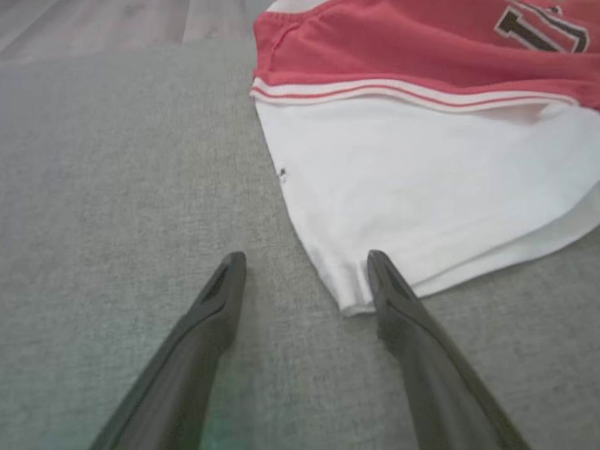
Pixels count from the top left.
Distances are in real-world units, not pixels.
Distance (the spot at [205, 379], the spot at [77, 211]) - 3.8 inches.
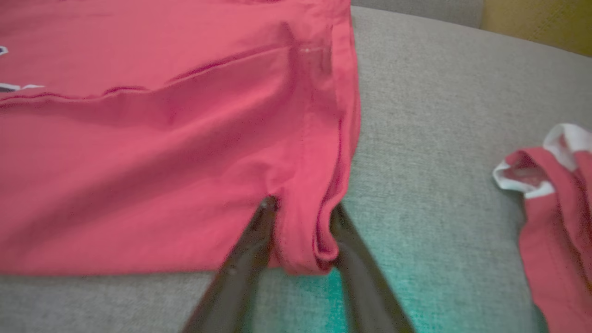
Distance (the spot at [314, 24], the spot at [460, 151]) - 5.4 inches.
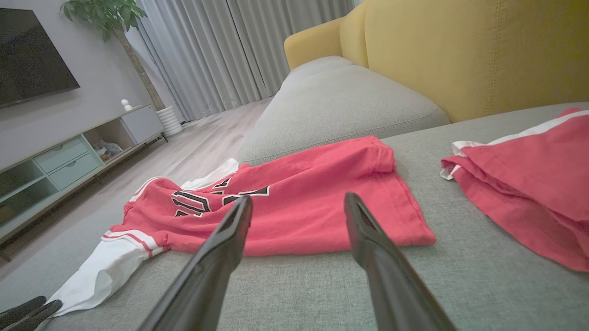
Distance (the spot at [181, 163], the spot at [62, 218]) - 37.2 inches.
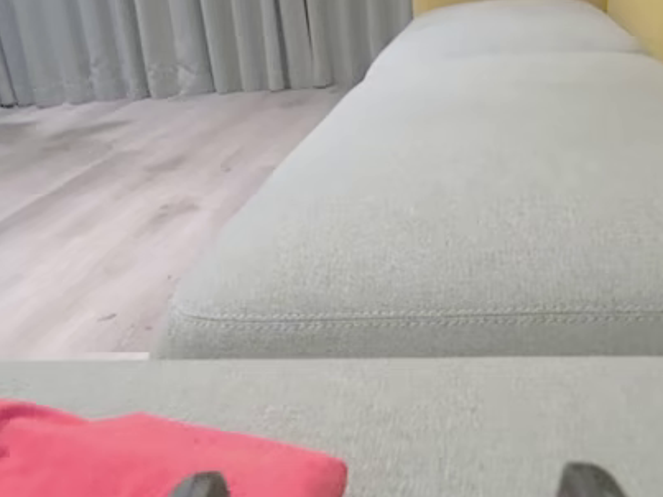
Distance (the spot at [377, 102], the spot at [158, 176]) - 55.2 inches.
